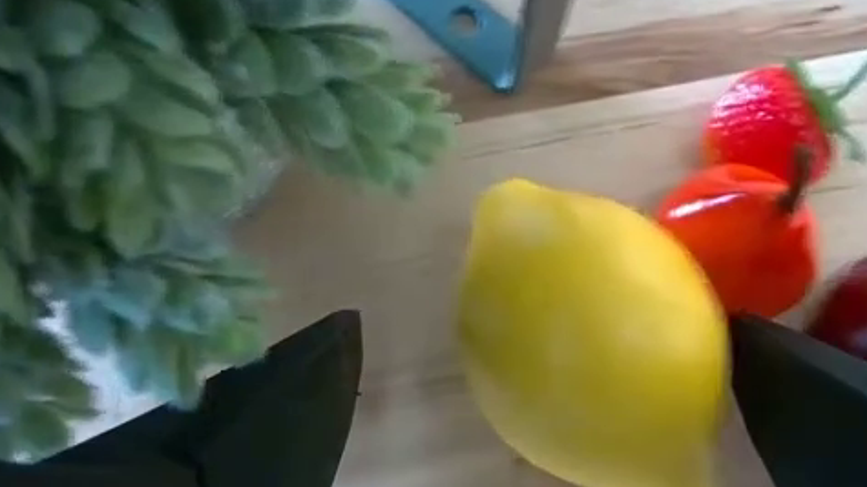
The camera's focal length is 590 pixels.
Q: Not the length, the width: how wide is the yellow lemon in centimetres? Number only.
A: 4.6
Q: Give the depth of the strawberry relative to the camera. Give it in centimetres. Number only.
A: 12.1
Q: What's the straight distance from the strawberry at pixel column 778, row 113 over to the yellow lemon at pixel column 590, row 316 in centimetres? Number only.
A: 6.4
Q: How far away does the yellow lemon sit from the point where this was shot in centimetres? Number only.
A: 9.4
